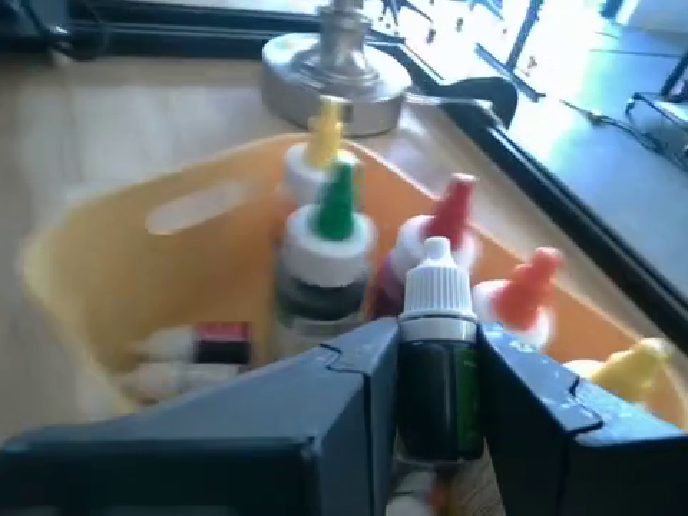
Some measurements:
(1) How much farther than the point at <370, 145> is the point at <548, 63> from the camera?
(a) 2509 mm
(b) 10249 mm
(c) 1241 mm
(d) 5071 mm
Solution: (a)
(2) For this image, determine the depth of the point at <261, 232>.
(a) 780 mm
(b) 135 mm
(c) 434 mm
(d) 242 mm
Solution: (d)
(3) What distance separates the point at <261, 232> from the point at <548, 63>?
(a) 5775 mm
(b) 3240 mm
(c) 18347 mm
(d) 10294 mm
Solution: (b)
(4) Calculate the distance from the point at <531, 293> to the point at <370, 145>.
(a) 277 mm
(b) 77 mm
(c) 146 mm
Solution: (a)
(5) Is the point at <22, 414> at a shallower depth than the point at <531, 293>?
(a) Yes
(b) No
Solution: (b)
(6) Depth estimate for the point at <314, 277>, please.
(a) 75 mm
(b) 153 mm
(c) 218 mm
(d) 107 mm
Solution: (b)
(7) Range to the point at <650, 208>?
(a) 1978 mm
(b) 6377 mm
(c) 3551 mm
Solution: (a)
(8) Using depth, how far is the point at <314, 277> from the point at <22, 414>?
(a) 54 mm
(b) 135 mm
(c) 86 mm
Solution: (b)
